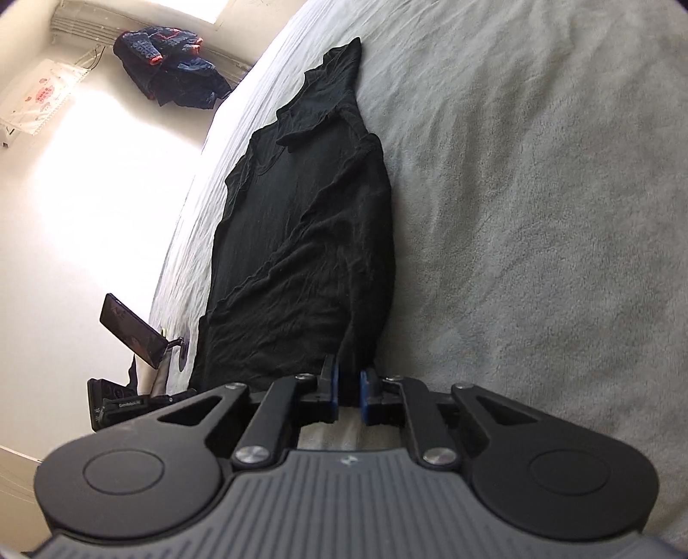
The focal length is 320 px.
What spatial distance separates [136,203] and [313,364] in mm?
2265

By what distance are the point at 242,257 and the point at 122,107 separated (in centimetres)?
262.9

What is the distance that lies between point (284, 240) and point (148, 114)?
2.661m

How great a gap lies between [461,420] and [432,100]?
186 millimetres

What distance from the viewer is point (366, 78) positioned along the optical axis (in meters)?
0.270

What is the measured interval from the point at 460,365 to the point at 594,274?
0.064 m

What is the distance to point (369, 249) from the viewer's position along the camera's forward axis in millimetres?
168

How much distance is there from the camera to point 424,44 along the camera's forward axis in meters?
0.207

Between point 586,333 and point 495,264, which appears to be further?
point 495,264

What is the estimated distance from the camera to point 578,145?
95mm

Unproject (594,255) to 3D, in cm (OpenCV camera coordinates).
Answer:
(8.5, -1.0, 8.5)

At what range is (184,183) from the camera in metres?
2.097

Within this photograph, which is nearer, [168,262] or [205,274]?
[205,274]

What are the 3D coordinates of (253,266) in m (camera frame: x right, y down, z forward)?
(-0.102, -0.020, 0.335)

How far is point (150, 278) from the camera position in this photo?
1781mm

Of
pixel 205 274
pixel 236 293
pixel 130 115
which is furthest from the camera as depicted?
pixel 130 115

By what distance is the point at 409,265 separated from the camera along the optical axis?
0.159 meters

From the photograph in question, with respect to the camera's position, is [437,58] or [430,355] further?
[437,58]

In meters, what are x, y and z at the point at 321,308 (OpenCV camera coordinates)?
(-0.015, 0.014, 0.194)

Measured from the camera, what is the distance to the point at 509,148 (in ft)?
0.412

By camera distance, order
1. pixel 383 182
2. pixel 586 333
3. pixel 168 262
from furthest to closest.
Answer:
pixel 168 262, pixel 383 182, pixel 586 333

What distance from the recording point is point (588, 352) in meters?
0.080

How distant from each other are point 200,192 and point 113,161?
148.0cm
